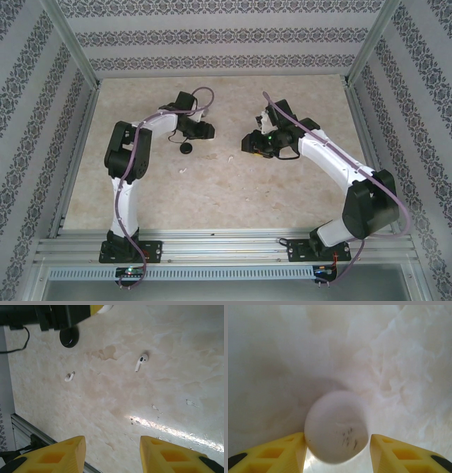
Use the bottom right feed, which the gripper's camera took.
Input: The white round charging case at (336,427) — how wide is it in reality?
Output: About 0.041 m, judging by the image.
Input: For this image, determine the depth of the white round charging case at (336,427).
Output: About 0.083 m.
